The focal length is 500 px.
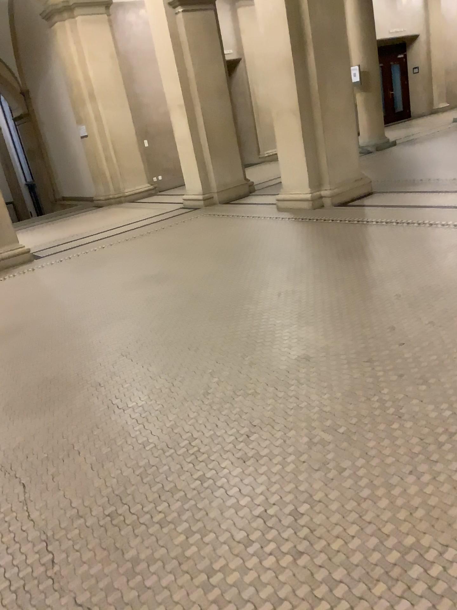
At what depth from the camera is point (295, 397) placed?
8.25 feet

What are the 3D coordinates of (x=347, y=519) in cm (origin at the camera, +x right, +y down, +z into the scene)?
(41, 76, 173)

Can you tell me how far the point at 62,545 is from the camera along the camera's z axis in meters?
1.89

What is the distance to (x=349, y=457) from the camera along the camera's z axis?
202cm

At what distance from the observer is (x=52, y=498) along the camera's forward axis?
2.15m

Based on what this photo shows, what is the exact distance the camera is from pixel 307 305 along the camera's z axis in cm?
365

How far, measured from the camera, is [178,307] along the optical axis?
4.11 m

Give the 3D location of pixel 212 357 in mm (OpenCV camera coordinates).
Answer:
(-97, 367, 3135)

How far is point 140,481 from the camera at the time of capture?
2143mm

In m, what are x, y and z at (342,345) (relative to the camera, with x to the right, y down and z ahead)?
(0.67, 0.28, 2.94)

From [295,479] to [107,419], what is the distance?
1.15 meters

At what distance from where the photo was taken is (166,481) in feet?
6.93

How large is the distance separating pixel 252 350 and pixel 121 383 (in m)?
0.82

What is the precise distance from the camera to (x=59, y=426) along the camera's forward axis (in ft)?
8.88

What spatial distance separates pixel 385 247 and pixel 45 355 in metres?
3.00

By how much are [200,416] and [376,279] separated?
200 cm

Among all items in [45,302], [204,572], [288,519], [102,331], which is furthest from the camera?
[45,302]

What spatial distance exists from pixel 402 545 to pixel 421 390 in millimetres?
910

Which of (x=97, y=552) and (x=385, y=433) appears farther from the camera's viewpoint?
(x=385, y=433)

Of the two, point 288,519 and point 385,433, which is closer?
point 288,519

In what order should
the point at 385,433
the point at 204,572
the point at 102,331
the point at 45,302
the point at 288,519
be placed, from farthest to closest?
1. the point at 45,302
2. the point at 102,331
3. the point at 385,433
4. the point at 288,519
5. the point at 204,572

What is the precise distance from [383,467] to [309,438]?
0.35 m
